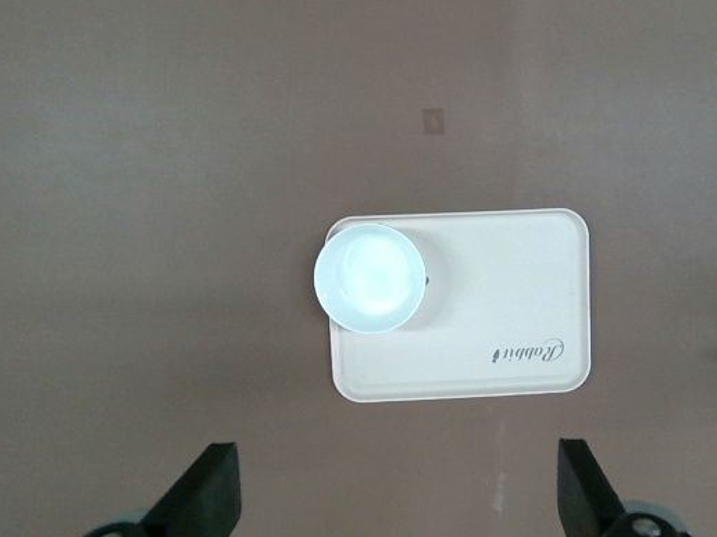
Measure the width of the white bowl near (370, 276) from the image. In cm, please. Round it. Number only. 12
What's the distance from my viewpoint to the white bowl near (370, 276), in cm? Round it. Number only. 61
